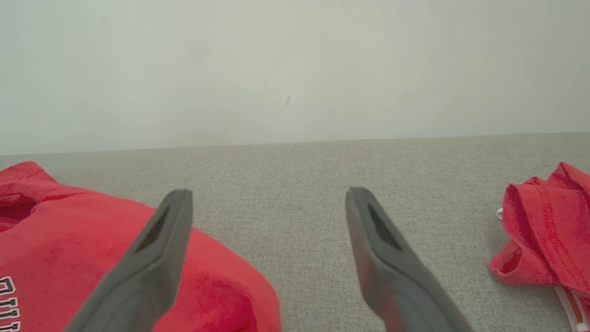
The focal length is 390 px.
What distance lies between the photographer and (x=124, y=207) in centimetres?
24.7

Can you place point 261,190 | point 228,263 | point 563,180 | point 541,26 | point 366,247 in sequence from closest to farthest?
point 366,247 < point 228,263 < point 563,180 < point 261,190 < point 541,26

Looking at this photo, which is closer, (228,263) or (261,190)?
(228,263)

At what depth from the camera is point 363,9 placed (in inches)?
20.18

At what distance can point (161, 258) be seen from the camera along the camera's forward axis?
0.08m

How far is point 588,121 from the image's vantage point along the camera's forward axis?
551 mm

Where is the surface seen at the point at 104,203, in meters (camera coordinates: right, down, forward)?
(-0.125, 0.025, 0.250)

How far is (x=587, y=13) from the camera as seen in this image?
0.49 metres

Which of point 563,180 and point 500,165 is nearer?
point 563,180

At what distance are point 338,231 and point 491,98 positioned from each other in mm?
385

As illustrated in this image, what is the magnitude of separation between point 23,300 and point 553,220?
0.997 feet

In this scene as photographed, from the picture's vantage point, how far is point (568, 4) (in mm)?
483

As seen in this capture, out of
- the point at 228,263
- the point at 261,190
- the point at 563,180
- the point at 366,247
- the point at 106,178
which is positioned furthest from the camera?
the point at 106,178

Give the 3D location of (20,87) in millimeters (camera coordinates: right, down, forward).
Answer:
(-452, -129, 614)

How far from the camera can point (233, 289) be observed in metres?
0.18

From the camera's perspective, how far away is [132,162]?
0.43m

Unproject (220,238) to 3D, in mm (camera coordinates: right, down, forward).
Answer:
(-57, 55, 294)

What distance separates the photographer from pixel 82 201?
25.1cm

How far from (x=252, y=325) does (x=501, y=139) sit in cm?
36.2

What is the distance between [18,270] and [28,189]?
89mm

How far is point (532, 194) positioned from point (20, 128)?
2.473ft

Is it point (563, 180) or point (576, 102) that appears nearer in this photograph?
point (563, 180)

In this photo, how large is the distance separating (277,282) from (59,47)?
54.2 cm
